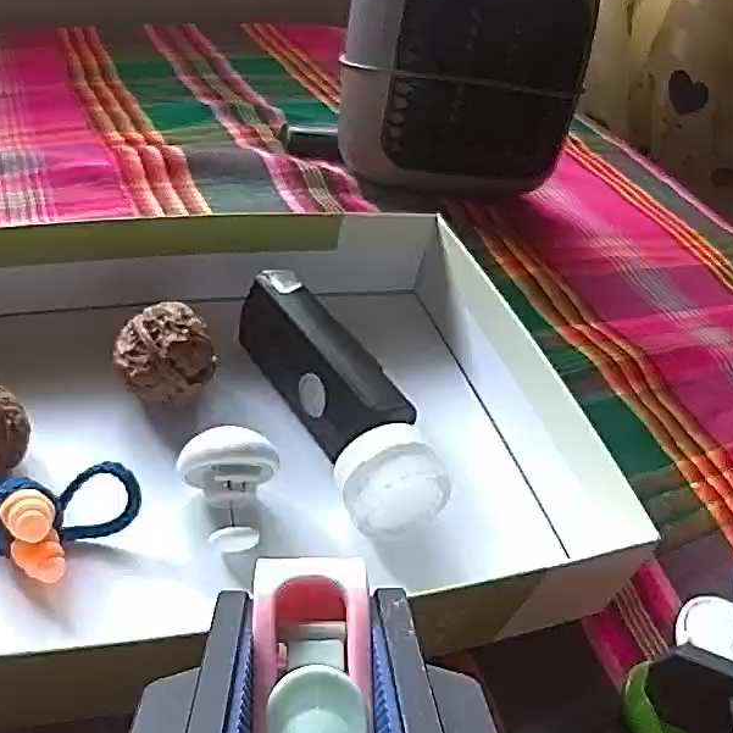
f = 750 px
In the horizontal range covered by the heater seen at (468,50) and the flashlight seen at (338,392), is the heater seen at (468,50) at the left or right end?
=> right
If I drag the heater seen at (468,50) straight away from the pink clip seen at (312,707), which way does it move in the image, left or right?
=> right
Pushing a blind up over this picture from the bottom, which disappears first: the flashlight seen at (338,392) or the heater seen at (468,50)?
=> the flashlight
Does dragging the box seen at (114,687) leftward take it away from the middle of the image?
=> yes
